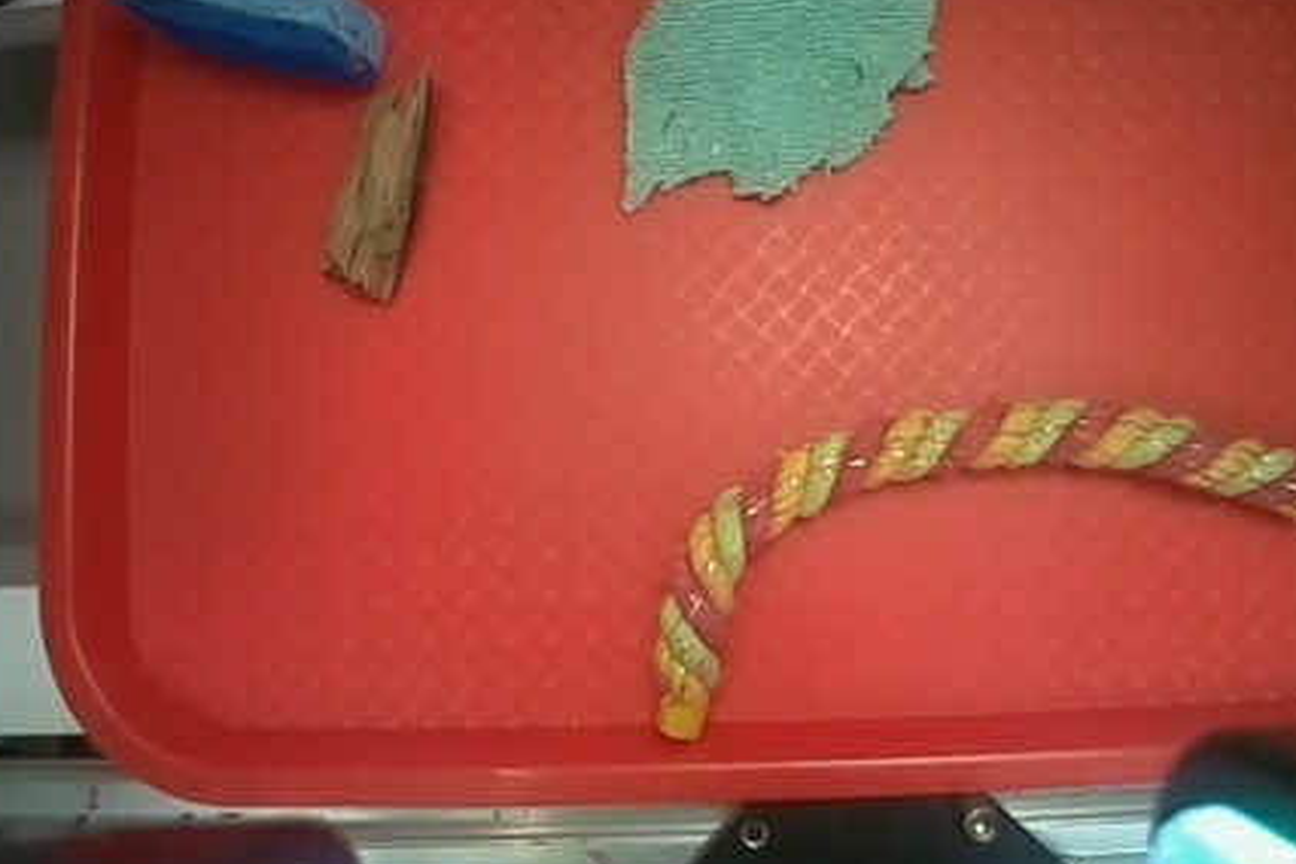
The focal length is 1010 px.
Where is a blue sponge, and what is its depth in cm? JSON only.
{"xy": [244, 10], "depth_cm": 26.0}
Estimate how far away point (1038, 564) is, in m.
0.28
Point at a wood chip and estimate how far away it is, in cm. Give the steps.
Location: (387, 184)
Edges: (354, 291), (405, 87)
Span in pixels = √((405 - 354)² + (291 - 87)²) = 210 px
Real span ≈ 5.9 cm
Depth = focal length · real span / span in pixels = 1010 · 5.9 / 210 = 28.4 cm
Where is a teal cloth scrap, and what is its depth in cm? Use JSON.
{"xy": [771, 31], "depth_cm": 27.8}
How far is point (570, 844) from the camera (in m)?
0.27
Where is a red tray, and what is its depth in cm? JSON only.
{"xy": [463, 622], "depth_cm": 27.2}
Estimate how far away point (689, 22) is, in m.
0.28
